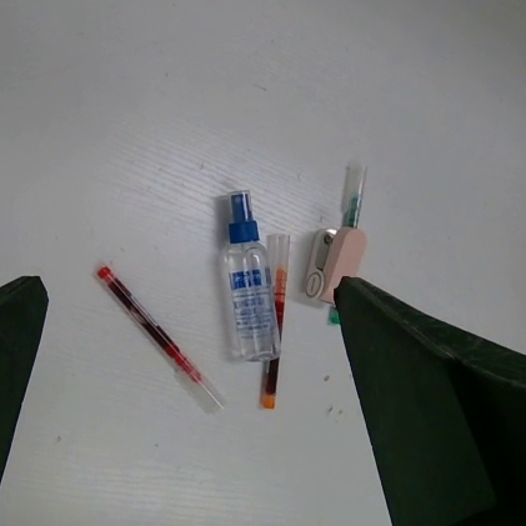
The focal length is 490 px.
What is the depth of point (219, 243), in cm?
39.0
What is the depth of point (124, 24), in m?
0.373
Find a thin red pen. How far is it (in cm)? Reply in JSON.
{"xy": [190, 376], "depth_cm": 37.0}
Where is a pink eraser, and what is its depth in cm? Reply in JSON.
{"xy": [349, 244], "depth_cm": 38.8}
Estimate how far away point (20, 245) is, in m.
0.338
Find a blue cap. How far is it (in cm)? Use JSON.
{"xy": [244, 229], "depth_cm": 37.3}
